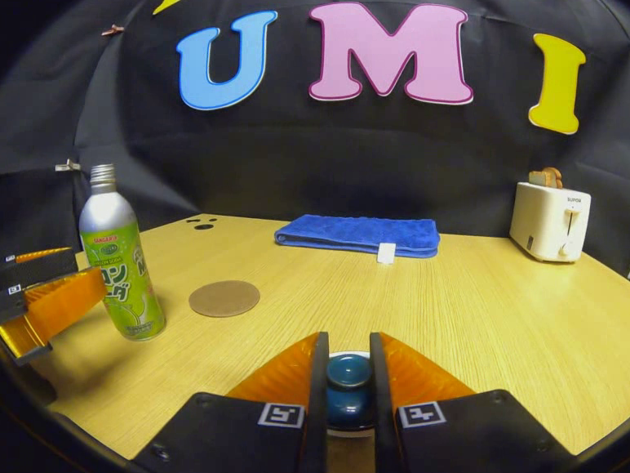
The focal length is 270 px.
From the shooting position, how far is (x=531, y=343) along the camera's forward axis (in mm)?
195

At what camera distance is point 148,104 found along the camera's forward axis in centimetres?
65.2

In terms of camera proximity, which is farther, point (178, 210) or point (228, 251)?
point (178, 210)

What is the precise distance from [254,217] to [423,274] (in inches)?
22.30

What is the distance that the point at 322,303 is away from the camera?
34.3 centimetres

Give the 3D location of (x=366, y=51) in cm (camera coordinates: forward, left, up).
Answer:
(46.3, -10.6, 49.1)

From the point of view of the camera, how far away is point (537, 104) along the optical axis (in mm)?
381

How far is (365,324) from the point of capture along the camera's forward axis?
0.288 m

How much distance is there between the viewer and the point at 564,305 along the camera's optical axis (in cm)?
24.2

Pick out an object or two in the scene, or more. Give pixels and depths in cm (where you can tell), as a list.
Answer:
- coaster (224,298): 34.5 cm
- towel (357,233): 61.5 cm
- bottle (119,265)

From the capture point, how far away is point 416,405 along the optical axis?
63 mm

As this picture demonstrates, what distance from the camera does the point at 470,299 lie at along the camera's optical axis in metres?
0.320

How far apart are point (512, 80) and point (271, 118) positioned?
631 mm

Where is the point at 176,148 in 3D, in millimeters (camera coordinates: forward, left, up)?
(736, 466, 318)

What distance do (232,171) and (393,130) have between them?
475 millimetres

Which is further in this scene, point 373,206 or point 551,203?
point 373,206

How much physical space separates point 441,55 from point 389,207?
47.7cm

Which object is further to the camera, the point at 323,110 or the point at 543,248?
the point at 323,110
